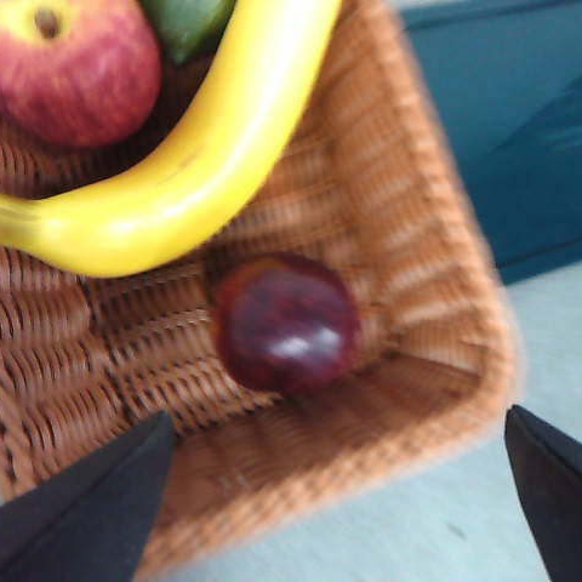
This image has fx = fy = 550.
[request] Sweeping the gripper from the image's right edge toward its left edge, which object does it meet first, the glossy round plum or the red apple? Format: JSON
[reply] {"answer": "the glossy round plum"}
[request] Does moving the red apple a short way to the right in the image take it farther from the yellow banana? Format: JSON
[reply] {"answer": "no"}
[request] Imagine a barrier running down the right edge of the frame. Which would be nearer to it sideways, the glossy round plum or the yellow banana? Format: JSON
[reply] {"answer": "the glossy round plum"}
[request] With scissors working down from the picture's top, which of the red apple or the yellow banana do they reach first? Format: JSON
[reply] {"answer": "the red apple"}
